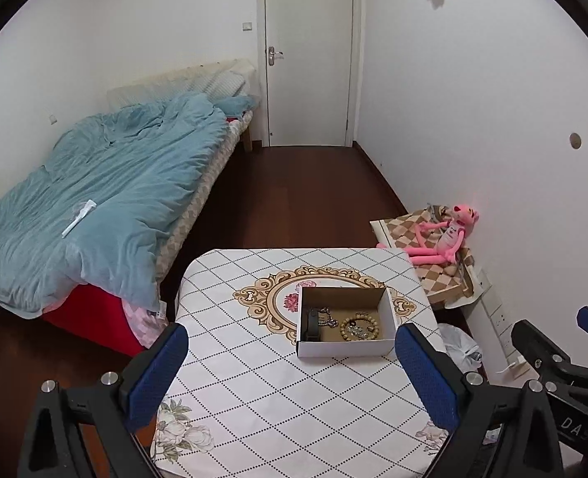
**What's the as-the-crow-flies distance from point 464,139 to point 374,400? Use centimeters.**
102.8 cm

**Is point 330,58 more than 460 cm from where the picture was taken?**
no

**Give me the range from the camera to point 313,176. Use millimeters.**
1981 mm

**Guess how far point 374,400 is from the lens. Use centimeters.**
37.3 cm

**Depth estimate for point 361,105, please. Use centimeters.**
217.1 cm

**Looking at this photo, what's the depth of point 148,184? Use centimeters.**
69.2 cm

